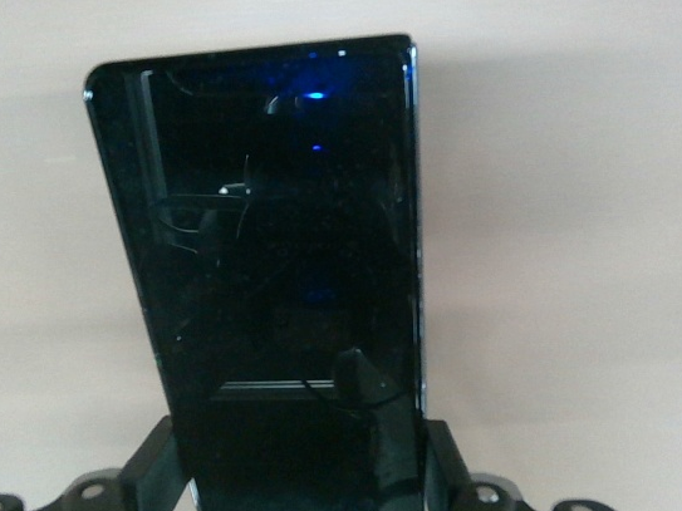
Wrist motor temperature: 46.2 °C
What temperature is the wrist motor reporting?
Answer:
46.2 °C
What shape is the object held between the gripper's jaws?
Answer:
It is a flat rectangle with rounded corners.
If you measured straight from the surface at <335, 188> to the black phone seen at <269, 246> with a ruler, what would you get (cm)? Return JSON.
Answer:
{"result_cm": 2.1}
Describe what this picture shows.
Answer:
A glossy black phone is held upright between two black gripper fingers in front of a plain, pale beige surface.
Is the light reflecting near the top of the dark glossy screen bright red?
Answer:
No, the light reflecting there is blue.
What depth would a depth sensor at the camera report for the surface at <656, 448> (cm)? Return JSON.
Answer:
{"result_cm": 23.7}
